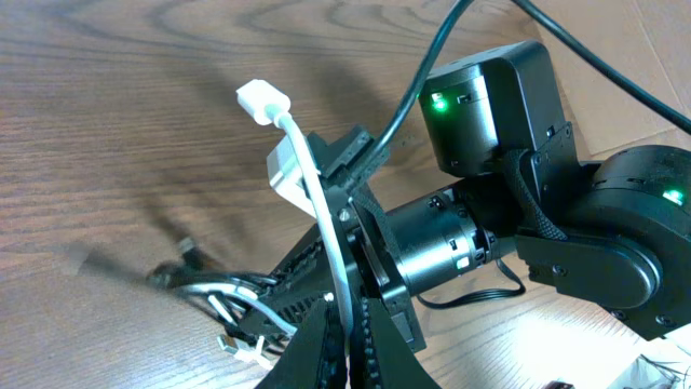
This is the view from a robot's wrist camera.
### Given the surface at (559, 358) and the surface at (21, 64), return the one closer to the camera. Reply in plain English.
Of the surface at (559, 358) and the surface at (21, 64), the lower depth value goes to the surface at (21, 64).

### How do the surface at (415, 38) and the surface at (207, 313) compare, which is closer to the camera? Reply in plain English.
Checking the surface at (415, 38) against the surface at (207, 313), the one with less depth is the surface at (207, 313).

### How far is the surface at (21, 64) to the surface at (207, 313)? (Unit: metres) Reply in plain English.
The surface at (21, 64) and the surface at (207, 313) are 0.305 m apart.

